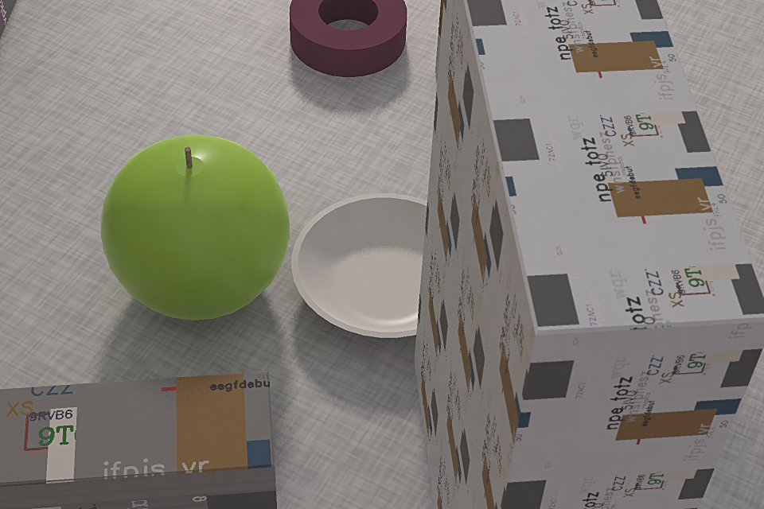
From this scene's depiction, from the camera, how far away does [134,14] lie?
74.8cm

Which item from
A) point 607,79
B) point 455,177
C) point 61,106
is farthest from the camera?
point 61,106

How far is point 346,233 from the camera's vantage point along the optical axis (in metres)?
0.64

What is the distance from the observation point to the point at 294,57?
72.9 centimetres

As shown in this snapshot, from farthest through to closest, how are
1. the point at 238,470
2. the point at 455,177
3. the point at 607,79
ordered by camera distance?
the point at 238,470 → the point at 455,177 → the point at 607,79

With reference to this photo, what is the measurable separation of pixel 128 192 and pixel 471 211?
20.5cm

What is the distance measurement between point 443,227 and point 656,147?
12.5cm

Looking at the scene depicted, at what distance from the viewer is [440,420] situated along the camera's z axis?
0.52 m

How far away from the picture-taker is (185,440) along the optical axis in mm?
527

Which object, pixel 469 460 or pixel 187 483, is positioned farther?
pixel 187 483

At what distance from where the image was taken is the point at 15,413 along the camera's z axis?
1.747ft

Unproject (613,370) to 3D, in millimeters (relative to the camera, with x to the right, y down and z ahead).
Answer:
(57, 29, 339)

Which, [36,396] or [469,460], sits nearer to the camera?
[469,460]

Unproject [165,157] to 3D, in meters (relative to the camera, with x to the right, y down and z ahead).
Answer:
(-0.091, -0.041, 0.573)

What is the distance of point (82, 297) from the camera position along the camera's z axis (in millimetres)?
618

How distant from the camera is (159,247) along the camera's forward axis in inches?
21.99

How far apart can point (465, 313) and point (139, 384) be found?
16.6 cm

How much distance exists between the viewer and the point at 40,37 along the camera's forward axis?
733 millimetres

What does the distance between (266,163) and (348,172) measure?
0.136 feet

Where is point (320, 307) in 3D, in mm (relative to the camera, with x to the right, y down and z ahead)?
(-27, 23, 598)

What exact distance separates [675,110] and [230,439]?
0.768 ft

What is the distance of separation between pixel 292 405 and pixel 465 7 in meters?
0.23
